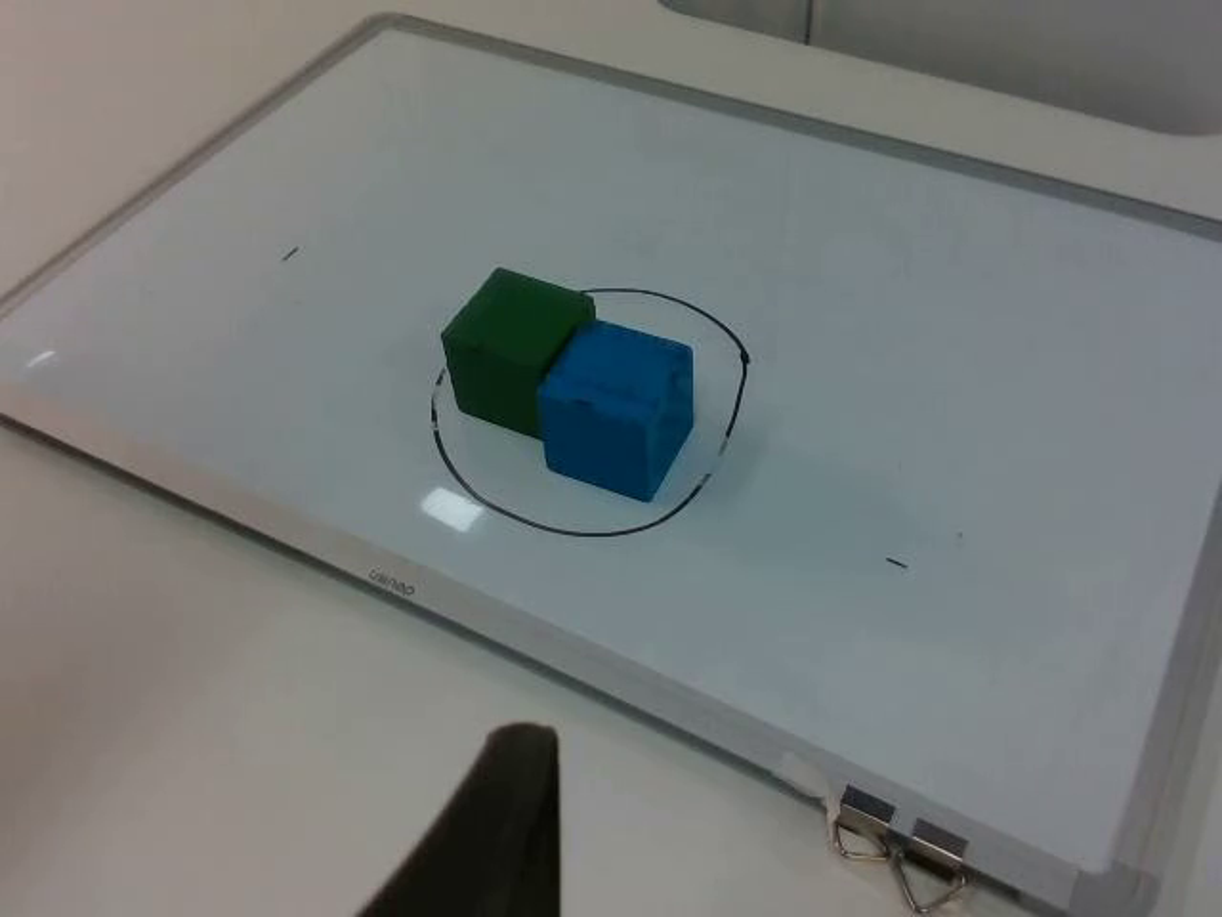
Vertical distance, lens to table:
38.0 cm
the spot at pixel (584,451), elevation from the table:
2.6 cm
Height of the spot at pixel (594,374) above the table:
5.4 cm
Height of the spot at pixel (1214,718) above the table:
0.0 cm
